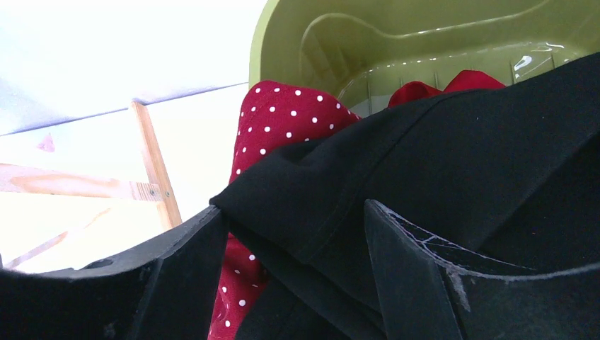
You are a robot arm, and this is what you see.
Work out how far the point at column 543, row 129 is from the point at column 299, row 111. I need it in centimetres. ~11.5cm
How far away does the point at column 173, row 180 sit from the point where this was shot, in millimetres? Approximately 393mm.
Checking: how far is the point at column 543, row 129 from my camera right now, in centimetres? Somewhere near 13.3cm.
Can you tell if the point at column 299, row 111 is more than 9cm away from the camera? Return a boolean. True
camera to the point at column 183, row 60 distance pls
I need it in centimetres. Maybe 32.8cm.
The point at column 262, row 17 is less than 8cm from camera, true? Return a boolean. False
